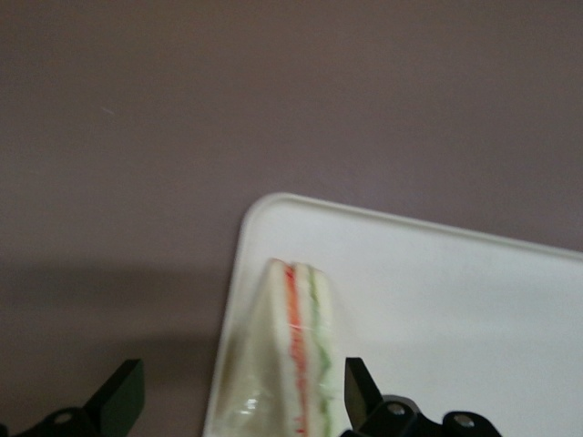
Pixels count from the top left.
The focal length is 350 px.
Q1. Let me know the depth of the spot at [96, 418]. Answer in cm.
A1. Approximately 10.6 centimeters

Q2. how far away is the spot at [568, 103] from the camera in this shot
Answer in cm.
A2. Approximately 35.9 centimeters

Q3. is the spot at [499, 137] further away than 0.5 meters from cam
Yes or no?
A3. No

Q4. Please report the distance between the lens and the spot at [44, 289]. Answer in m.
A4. Approximately 0.269 meters

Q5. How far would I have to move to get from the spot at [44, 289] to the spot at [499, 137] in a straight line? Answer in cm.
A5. Approximately 42.1 centimeters

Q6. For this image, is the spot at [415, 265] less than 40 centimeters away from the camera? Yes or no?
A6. Yes

